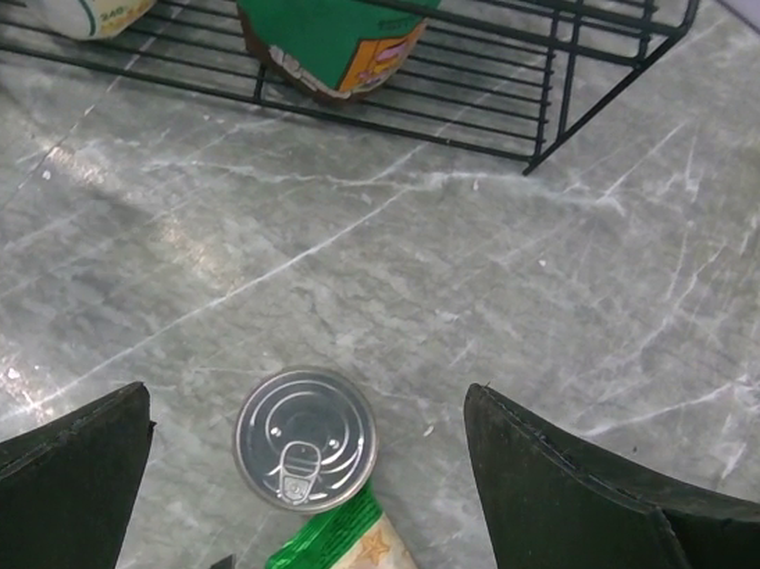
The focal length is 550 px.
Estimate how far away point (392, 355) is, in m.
0.395
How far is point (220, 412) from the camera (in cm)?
38.1
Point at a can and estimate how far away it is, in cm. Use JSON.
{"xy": [304, 426], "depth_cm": 27.9}
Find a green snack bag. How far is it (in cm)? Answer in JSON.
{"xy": [338, 49], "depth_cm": 32.9}
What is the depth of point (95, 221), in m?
0.387
